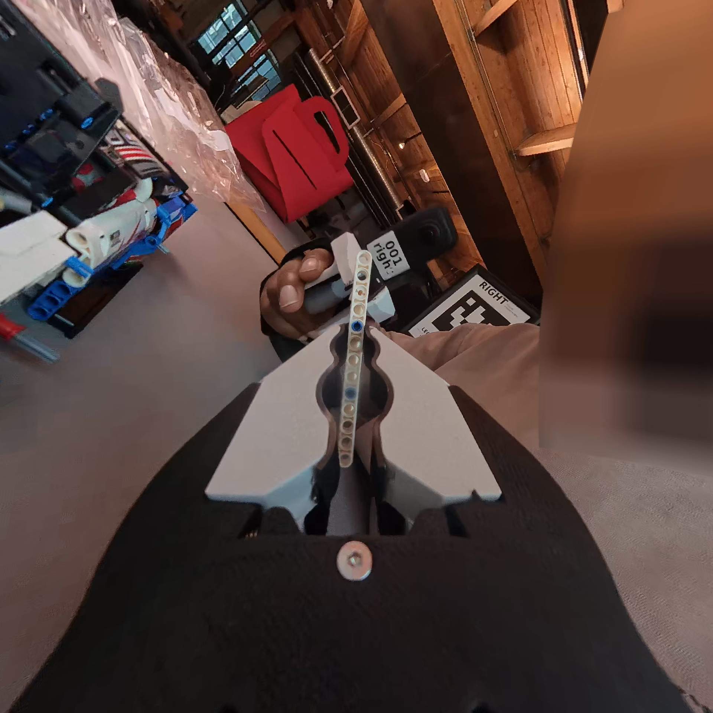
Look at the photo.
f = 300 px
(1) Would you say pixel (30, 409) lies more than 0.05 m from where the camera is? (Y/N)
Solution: Y.
